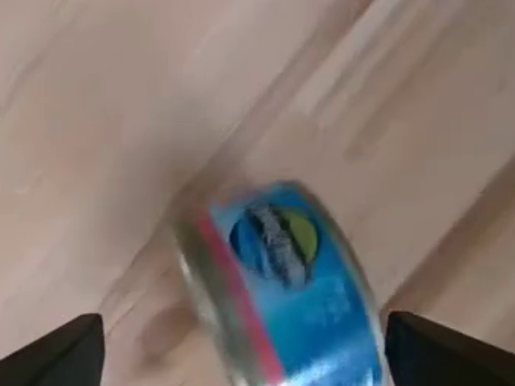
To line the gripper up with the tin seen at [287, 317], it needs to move 1.3 cm right.
